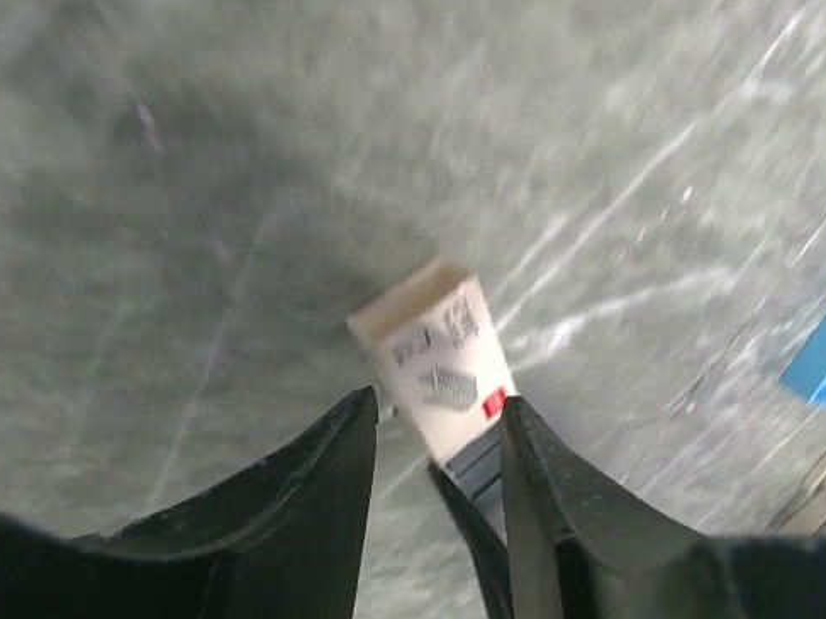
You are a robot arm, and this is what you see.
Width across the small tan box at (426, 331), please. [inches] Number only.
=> 1.3
